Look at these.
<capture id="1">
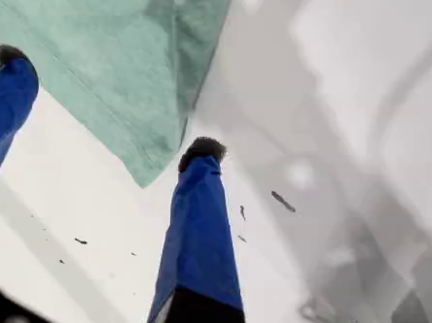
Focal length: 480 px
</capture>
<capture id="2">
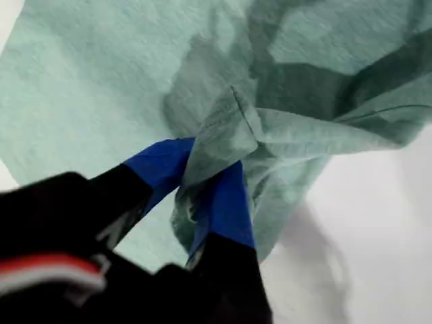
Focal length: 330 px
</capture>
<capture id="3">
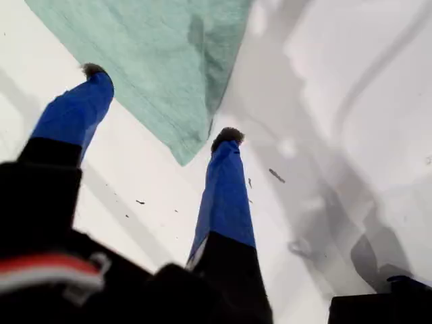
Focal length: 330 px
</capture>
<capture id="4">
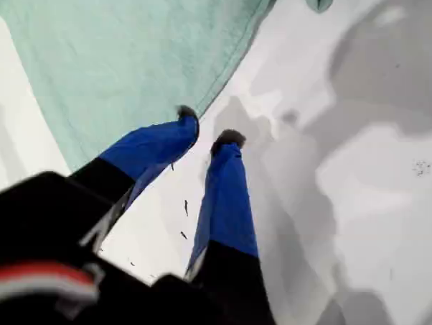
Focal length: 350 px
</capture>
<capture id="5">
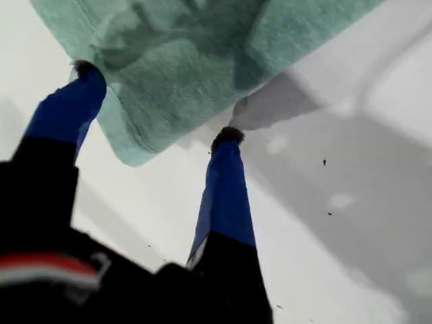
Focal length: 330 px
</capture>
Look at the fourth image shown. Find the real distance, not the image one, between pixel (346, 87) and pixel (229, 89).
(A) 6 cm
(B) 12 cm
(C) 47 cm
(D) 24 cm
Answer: (A) 6 cm
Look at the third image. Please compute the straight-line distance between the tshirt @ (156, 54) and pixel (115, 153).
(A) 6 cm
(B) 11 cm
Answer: (B) 11 cm
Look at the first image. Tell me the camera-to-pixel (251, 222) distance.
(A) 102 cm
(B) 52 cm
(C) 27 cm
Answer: (C) 27 cm
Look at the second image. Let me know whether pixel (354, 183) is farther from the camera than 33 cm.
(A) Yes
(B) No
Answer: (B) No
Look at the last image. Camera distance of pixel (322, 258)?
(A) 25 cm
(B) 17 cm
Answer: (B) 17 cm
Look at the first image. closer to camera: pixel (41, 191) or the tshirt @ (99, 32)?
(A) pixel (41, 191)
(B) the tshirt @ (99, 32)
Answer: (B) the tshirt @ (99, 32)
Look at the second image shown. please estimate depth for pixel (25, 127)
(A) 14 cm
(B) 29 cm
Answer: (B) 29 cm
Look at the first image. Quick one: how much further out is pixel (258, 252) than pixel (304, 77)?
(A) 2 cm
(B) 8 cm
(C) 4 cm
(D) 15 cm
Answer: (C) 4 cm
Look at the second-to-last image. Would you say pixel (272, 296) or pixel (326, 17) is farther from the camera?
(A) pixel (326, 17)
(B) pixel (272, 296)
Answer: (B) pixel (272, 296)
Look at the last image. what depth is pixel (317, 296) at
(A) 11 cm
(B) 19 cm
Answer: (B) 19 cm
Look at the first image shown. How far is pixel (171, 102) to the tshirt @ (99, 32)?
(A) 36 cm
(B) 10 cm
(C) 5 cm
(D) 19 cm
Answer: (C) 5 cm
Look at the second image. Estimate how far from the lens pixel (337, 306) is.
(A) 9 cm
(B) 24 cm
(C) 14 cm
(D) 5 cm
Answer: (B) 24 cm
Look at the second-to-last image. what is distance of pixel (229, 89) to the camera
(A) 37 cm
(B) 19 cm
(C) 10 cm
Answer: (B) 19 cm
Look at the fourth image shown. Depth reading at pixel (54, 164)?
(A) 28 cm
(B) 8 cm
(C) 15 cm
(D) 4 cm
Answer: (A) 28 cm
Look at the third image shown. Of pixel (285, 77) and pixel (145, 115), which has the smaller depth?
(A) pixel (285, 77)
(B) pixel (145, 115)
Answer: (A) pixel (285, 77)
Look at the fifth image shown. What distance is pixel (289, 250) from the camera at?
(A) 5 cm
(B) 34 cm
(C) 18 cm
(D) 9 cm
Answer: (C) 18 cm
